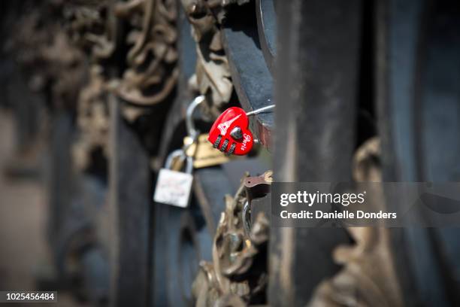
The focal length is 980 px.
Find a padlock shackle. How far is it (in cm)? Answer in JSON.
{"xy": [190, 117], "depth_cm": 103.2}
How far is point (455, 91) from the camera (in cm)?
69.9
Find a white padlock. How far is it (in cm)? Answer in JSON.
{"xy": [174, 182], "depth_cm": 105.7}
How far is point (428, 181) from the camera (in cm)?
70.3
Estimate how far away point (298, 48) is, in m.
0.72
